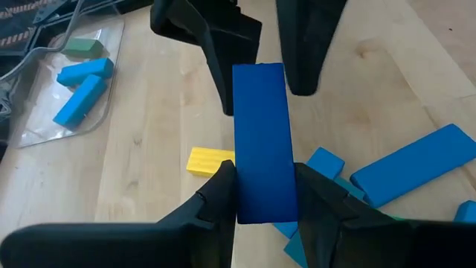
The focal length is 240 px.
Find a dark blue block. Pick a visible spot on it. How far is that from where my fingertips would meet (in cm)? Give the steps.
Where the fingertips would meet: at (262, 178), depth ≈ 11.0 cm
Dark blue block: at (263, 147), depth ≈ 10.0 cm
Ahead = object depth - fingertip depth = 10.0 - 11.0 = -1.0 cm
Right of the fingertips ≈ 0.0 cm
Down from the fingertips ≈ -1.4 cm
Distance = √(ahead² + right² + down²) = √((-1.0)² + 0.0² + (-1.4)²) = 1.7 cm
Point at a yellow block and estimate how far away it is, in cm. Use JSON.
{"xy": [205, 159], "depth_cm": 22.6}
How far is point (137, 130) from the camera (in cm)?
28.0
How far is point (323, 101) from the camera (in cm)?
24.0
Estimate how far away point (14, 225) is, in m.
0.258
